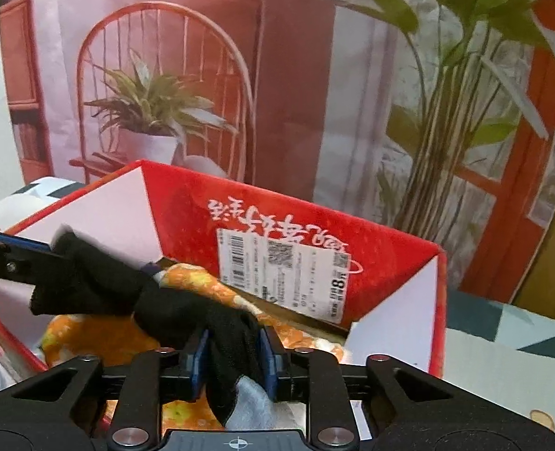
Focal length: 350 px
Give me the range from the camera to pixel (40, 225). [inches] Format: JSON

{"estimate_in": 9}

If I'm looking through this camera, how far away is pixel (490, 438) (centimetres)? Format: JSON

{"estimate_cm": 5}

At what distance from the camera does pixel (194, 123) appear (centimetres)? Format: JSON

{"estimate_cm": 57}

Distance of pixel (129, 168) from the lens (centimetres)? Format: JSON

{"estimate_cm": 33}

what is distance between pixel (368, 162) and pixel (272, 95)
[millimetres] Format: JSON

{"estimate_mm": 174}

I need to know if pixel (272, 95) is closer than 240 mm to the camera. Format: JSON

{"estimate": false}

